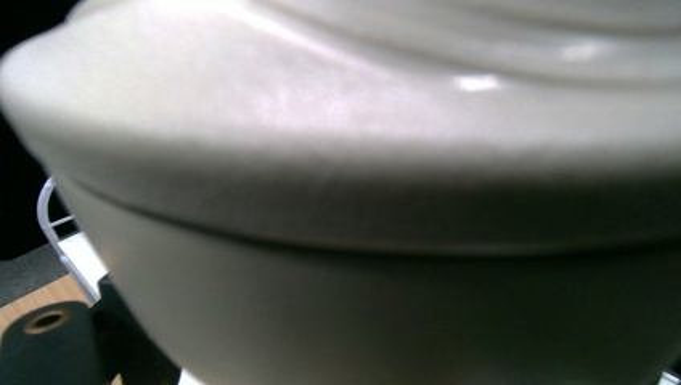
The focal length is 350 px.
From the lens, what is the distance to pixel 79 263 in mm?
215
